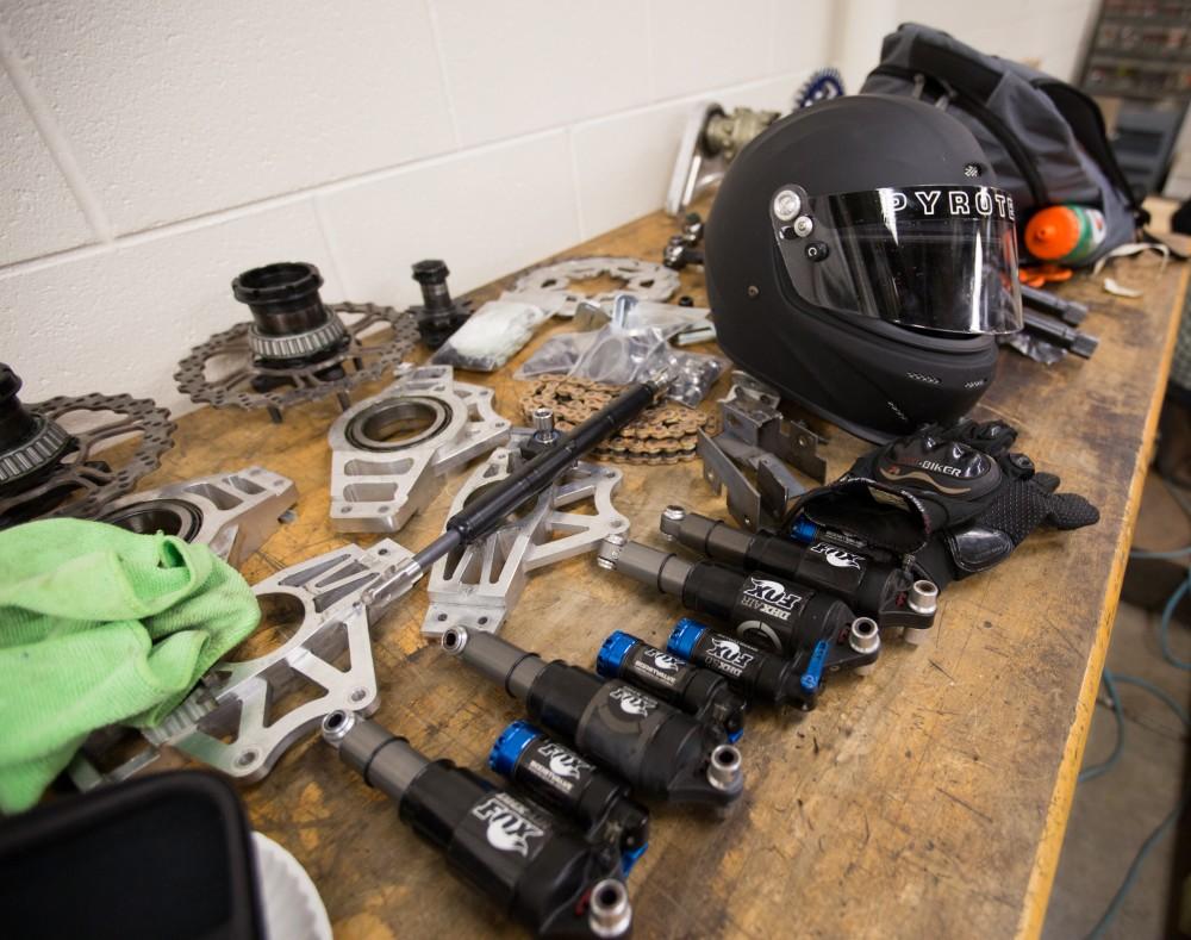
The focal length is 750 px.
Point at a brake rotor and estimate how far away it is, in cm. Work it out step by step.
Position in the image: (295, 346)
Endpoints: (179, 367), (415, 322)
Span in the image = sqrt((415 - 179)^2 + (367 - 322)^2) = 240 px
Physical span ≈ 19.4 cm
Distance from the camera = focal length * physical span / span in the image = 750 * 19.4 / 240 = 60.6 cm
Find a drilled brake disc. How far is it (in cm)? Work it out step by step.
Position in the image: (305, 374)
Endpoints: (179, 388), (417, 336)
Span in the image = sqrt((417 - 179)^2 + (388 - 336)^2) = 244 px
Physical span ≈ 20.3 cm
Distance from the camera = focal length * physical span / span in the image = 750 * 20.3 / 244 = 62.4 cm
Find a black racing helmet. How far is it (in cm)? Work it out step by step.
Position in the image: (865, 263)
Endpoints: (817, 104), (912, 428)
Span in the image = sqrt((912 - 817)^2 + (428 - 104)^2) = 338 px
Physical span ≈ 23.2 cm
Distance from the camera = focal length * physical span / span in the image = 750 * 23.2 / 338 = 51.5 cm
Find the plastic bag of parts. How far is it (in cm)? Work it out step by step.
Position in the image: (491, 336)
Endpoints: (436, 365), (547, 310)
Span in the image = sqrt((547 - 436)^2 + (365 - 310)^2) = 124 px
Physical span ≈ 11.6 cm
Distance from the camera = focal length * physical span / span in the image = 750 * 11.6 / 124 = 70.2 cm
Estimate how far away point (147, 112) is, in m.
0.582
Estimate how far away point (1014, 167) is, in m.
0.777
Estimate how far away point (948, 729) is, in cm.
37.3
